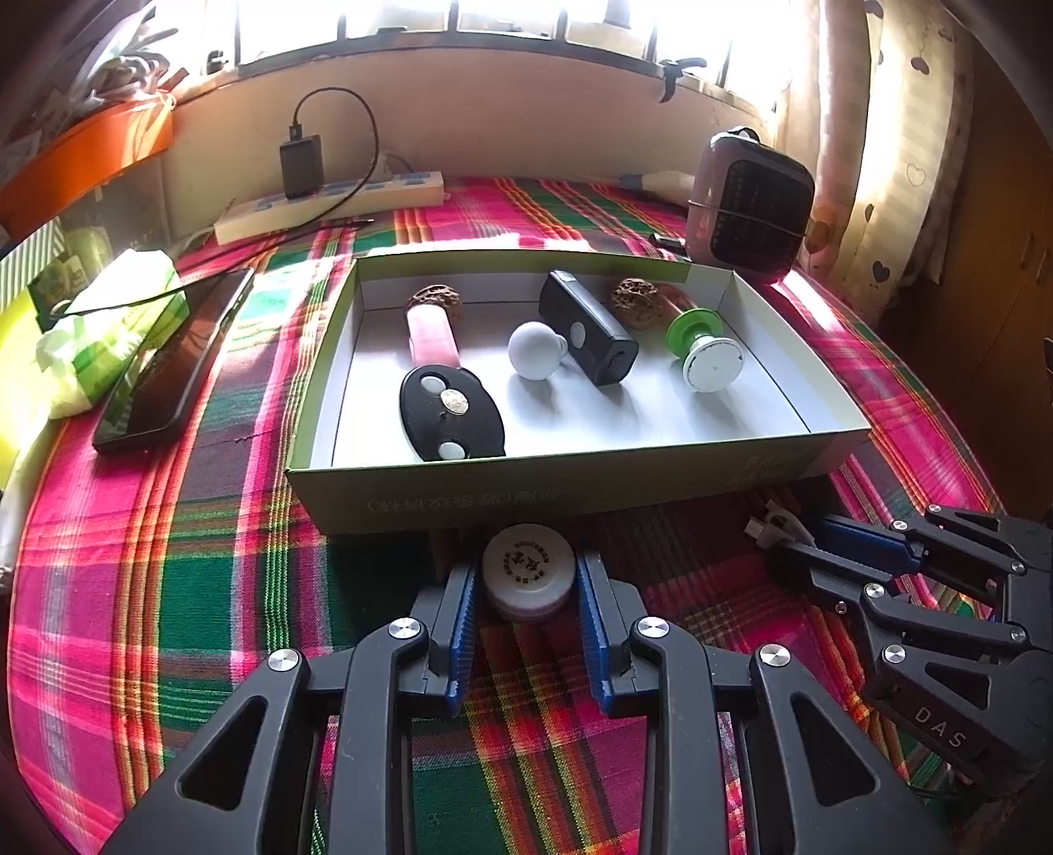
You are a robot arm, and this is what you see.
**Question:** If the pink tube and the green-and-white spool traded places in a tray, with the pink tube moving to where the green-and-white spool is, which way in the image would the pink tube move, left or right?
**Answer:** Right.

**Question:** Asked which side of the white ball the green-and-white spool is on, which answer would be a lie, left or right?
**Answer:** Left.

